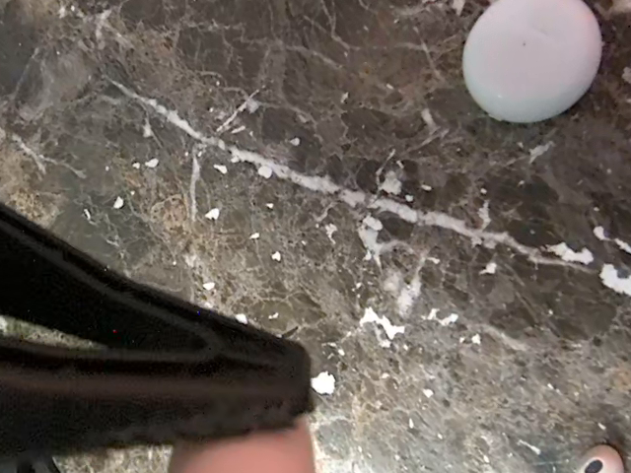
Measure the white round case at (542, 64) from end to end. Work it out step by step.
Physical size ~ 4.8 cm
Edge pixels: (487, 8), (578, 100)
Size in the image = sqrt((578 - 487)**2 + (100 - 8)**2) = 129 px
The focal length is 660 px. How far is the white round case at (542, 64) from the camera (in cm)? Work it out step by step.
Depth = focal length * physical size / size in the image = 660 * 4.8 / 129 = 24.6 cm
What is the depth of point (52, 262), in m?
0.11
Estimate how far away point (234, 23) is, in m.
0.36
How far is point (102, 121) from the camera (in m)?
0.41
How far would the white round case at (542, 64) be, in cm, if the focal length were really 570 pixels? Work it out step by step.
Depth = focal length * physical size / size in the image = 570 * 4.8 / 129 = 21.2 cm
